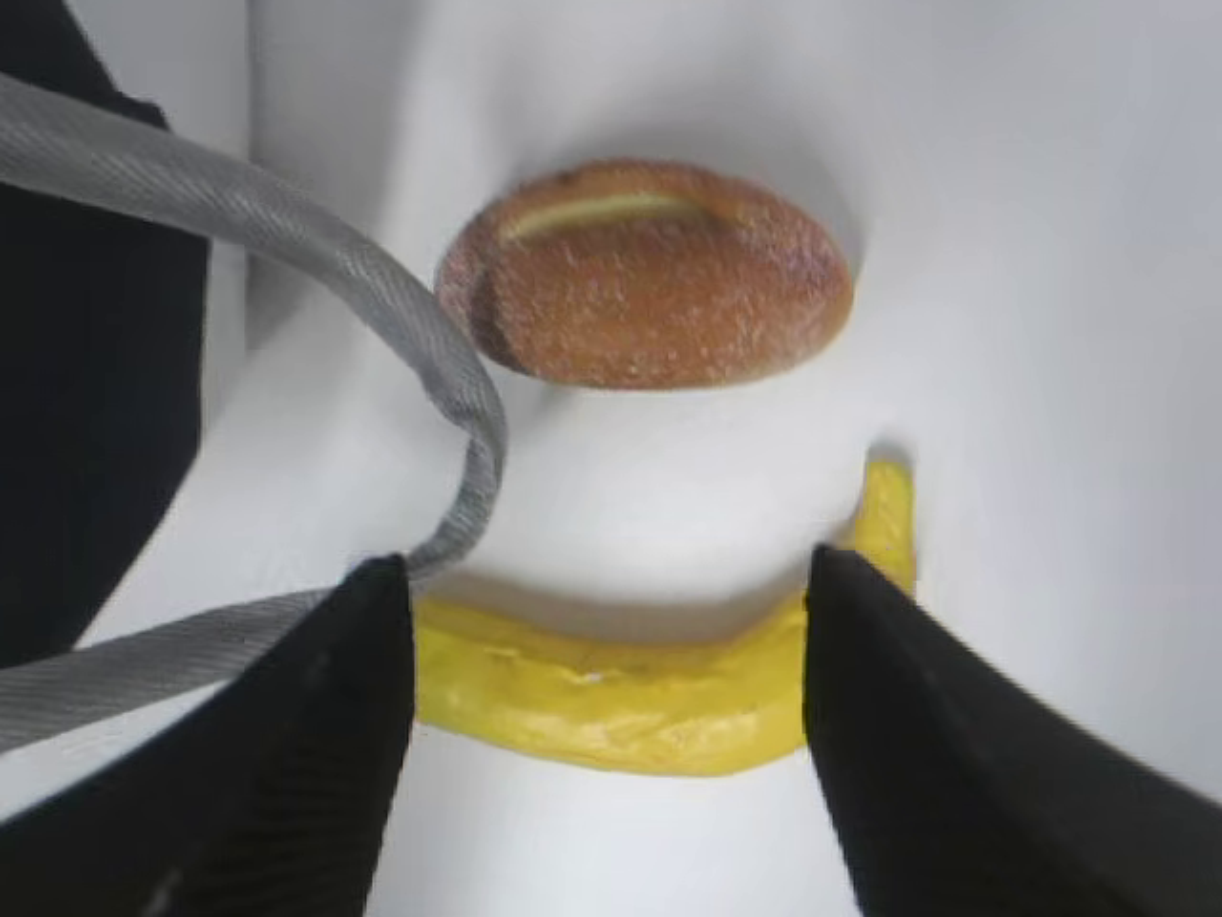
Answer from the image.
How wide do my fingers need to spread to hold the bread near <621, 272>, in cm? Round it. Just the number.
6
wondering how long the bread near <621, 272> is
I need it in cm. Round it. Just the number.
11
